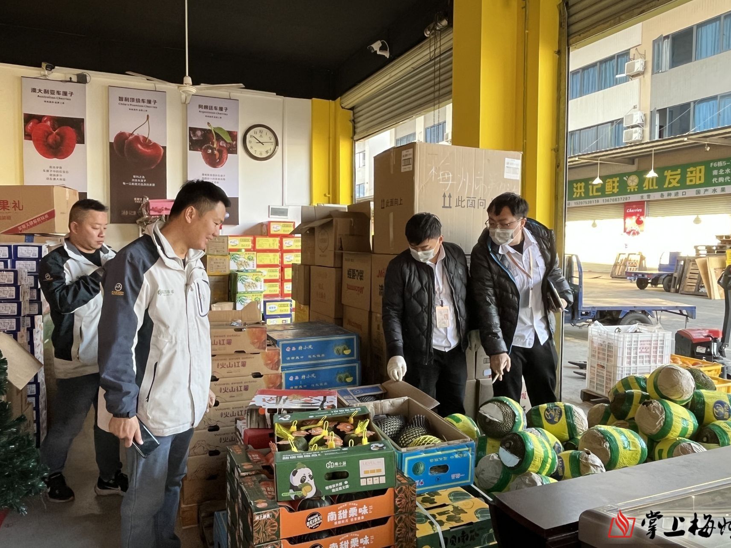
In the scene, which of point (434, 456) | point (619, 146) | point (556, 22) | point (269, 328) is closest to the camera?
point (434, 456)

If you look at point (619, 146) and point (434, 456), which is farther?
point (619, 146)

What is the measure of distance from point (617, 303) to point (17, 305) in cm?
610

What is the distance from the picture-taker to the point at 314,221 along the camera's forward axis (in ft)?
11.6

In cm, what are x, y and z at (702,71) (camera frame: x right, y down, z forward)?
(708, -426, 1055)

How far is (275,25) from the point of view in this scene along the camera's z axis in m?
6.07

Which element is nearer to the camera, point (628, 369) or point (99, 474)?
point (99, 474)

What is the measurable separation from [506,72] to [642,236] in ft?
38.0

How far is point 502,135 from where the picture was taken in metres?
3.94

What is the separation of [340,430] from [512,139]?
318 cm

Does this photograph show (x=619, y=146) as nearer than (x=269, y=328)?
No

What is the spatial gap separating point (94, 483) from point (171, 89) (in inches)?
230

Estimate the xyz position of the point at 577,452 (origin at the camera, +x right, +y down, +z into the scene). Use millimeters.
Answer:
(637, 537, 1499)

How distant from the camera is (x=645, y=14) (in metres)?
3.36

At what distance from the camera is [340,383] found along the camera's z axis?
274 centimetres

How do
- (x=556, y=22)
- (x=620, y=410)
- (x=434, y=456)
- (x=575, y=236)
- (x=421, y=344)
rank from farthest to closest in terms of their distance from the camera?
(x=575, y=236) → (x=556, y=22) → (x=421, y=344) → (x=620, y=410) → (x=434, y=456)

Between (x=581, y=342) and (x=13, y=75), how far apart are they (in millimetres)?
8284

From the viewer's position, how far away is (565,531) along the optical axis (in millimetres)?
651

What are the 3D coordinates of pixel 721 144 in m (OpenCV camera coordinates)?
(7.16, -2.61, 10.12)

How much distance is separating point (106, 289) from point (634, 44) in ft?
43.4

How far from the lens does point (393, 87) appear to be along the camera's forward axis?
6.41m

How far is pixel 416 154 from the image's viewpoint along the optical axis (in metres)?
2.57

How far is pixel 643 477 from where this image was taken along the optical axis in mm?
788
